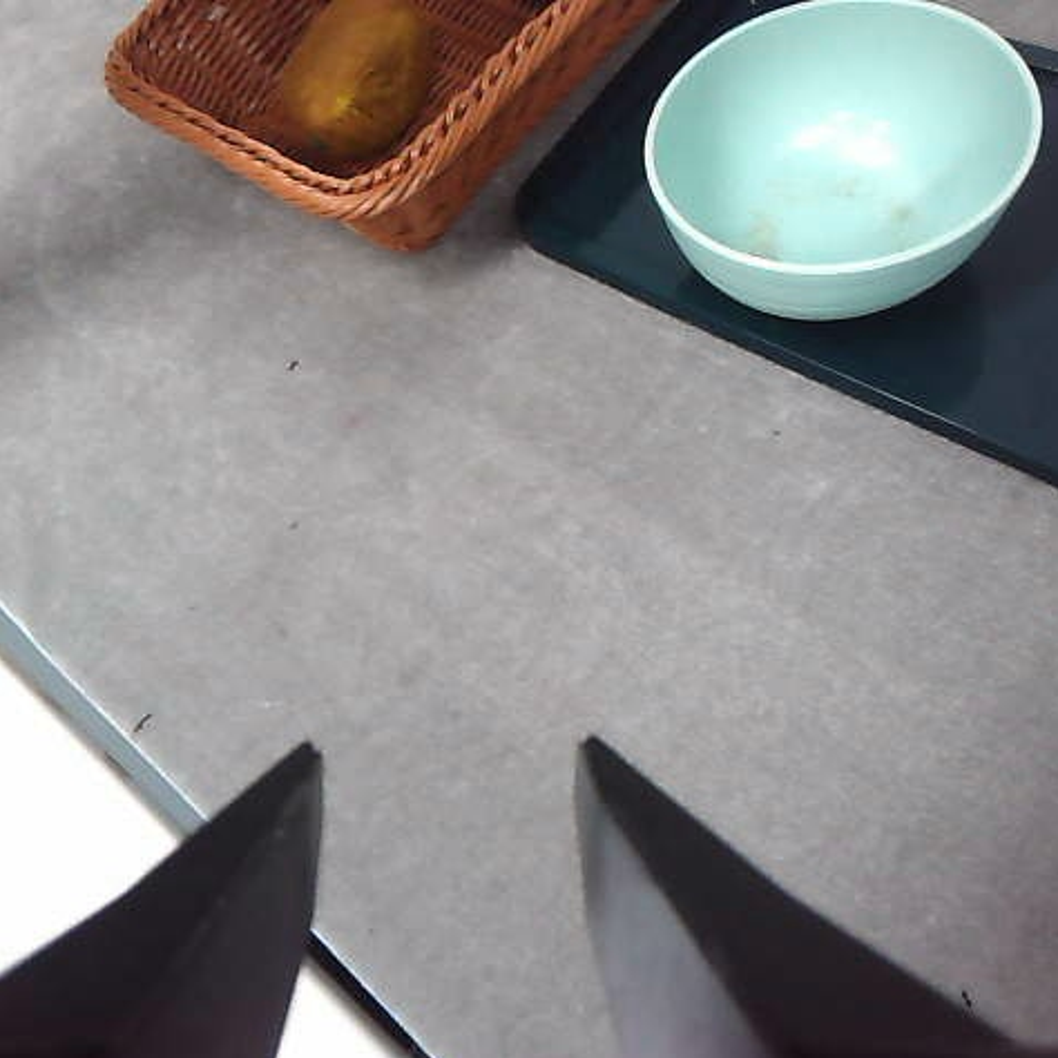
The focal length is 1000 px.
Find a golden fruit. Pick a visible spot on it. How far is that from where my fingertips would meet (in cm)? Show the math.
Where the fingertips would meet: pixel (452, 774), depth ≈ 12.3 cm
Golden fruit: pixel (353, 74), depth ≈ 41.9 cm
Ahead = object depth − fingertip depth = 41.9 − 12.3 = 29.6 cm
Right of the fingertips ≈ -3.8 cm
Down from the fingertips ≈ -22.0 cm
Total distance = √(ahead² + right² + down²) = √(29.6² + (-3.8)² + (-22.0)²) = 37.1 cm
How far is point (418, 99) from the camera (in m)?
0.45
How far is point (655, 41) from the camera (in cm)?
44.5
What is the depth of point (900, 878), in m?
0.28
